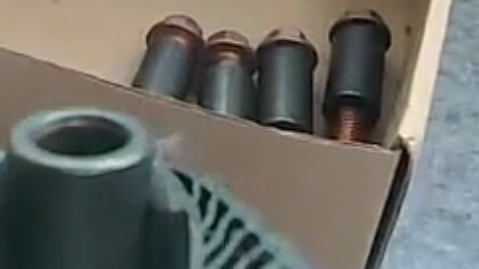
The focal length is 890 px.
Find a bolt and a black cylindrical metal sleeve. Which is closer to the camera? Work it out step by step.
Bolt: at (361, 34), depth ≈ 28.7 cm
Black cylindrical metal sleeve: at (80, 165), depth ≈ 10.4 cm
Depths: 10.4 < 28.7
Closer to the camera: black cylindrical metal sleeve
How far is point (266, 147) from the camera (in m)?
0.21
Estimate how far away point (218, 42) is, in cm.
29.0
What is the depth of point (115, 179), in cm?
10.5
